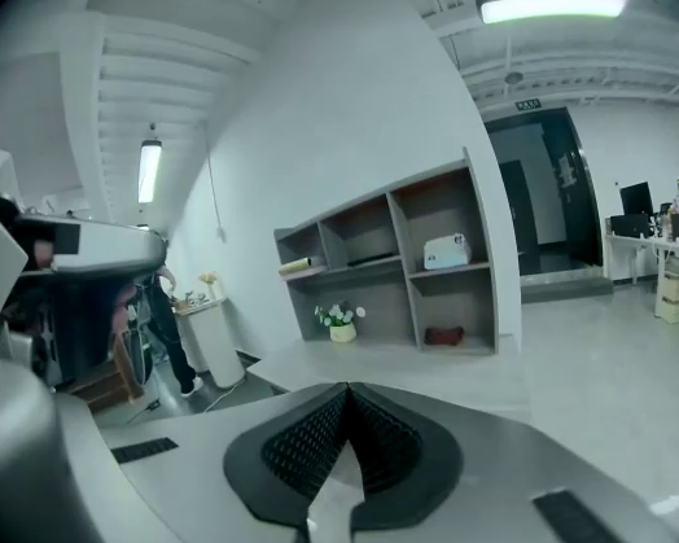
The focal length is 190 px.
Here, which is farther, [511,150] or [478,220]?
[511,150]

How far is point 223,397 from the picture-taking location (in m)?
1.265

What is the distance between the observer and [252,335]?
1563 mm

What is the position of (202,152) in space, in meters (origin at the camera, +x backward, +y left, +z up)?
(-1.583, 1.364, 1.189)

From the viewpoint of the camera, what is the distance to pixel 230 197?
53.16 inches

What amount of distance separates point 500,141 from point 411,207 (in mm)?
3290

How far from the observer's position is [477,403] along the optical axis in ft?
0.962

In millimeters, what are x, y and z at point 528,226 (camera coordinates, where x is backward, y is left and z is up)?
(-2397, -3126, 823)

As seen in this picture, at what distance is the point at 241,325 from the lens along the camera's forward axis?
1660 millimetres

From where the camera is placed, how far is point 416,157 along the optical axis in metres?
0.578

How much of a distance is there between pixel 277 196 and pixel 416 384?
1.059 metres

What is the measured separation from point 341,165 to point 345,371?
2.568ft

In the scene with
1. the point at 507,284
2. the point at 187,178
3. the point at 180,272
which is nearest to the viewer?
the point at 507,284

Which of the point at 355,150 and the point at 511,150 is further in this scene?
the point at 511,150

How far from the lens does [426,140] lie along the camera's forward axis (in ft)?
1.787

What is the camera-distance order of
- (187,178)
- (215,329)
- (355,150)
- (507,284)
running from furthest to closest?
(187,178), (215,329), (355,150), (507,284)

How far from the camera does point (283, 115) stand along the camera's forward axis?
891mm

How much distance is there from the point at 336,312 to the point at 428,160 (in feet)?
2.196

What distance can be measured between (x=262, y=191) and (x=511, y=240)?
1.219m

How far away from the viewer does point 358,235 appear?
30.68 inches

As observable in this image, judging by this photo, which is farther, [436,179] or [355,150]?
[355,150]

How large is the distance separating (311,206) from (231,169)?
0.904m

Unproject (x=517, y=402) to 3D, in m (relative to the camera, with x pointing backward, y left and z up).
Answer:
(-0.246, -0.352, -0.258)
